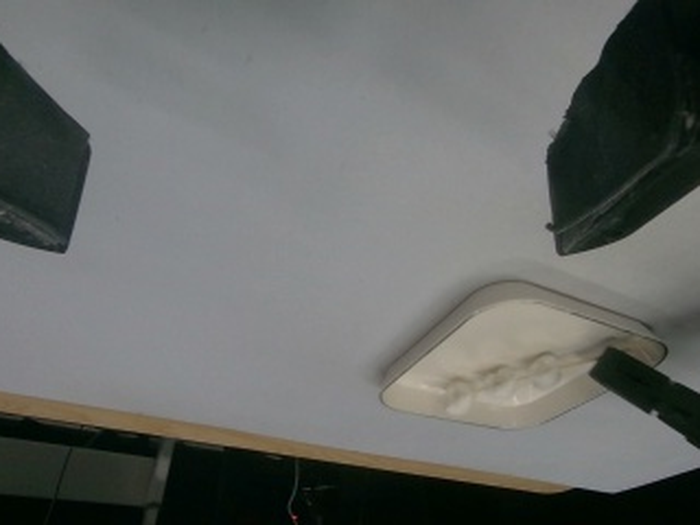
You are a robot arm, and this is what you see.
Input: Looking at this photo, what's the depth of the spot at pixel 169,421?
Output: ~43.8cm
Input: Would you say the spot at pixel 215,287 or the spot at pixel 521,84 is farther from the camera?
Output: the spot at pixel 215,287
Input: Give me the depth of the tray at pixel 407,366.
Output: ~29.8cm
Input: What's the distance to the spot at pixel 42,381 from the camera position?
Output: ~34.3cm
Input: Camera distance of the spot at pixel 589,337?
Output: ~30.7cm
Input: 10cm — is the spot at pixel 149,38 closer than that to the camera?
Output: no
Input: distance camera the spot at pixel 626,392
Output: ~27.7cm
